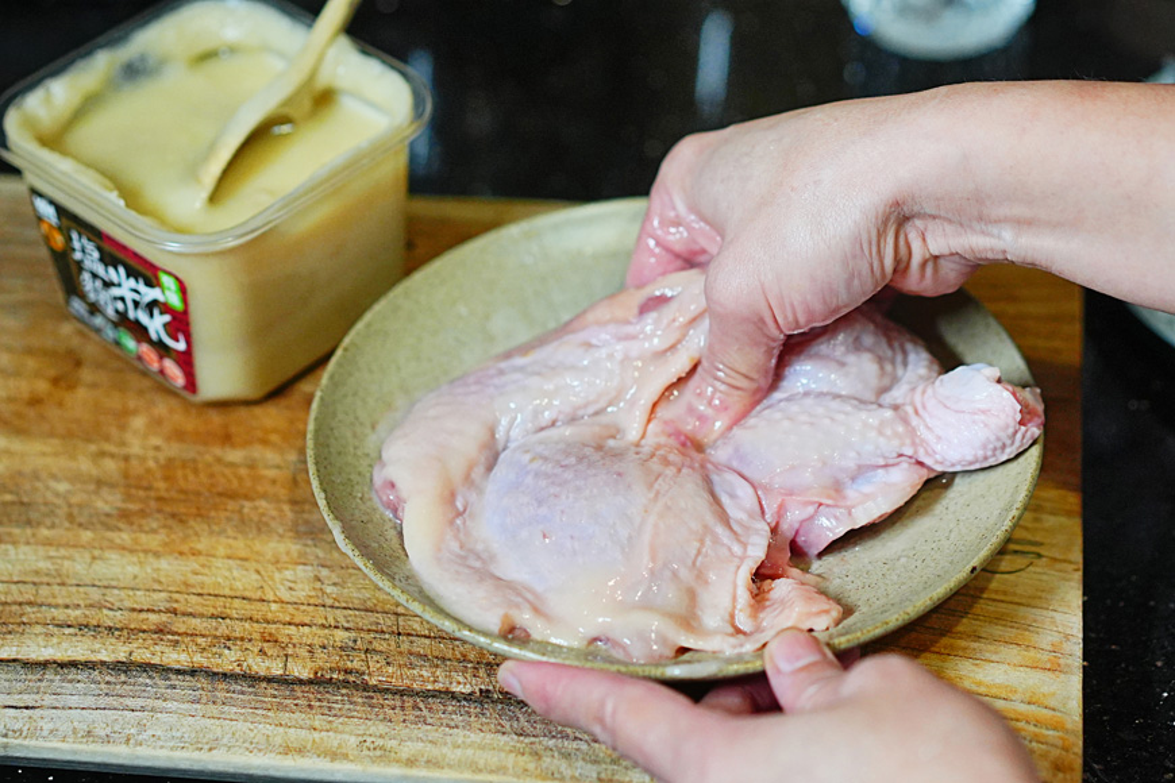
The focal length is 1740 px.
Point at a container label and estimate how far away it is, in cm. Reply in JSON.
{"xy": [122, 293], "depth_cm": 61.3}
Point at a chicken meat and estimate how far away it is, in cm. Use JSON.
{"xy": [666, 508], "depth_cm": 53.3}
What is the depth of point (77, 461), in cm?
60.7
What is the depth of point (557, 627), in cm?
51.5
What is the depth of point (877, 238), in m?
0.521
